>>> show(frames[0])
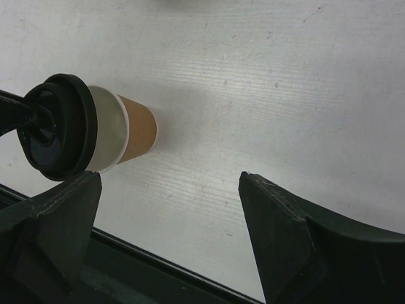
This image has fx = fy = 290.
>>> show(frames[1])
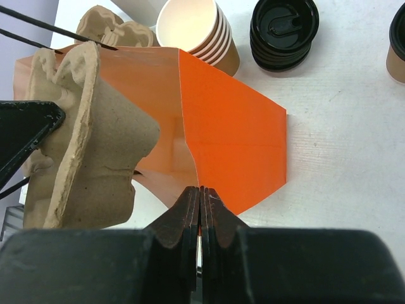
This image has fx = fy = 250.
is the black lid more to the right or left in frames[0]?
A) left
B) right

A

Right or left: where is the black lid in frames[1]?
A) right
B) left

A

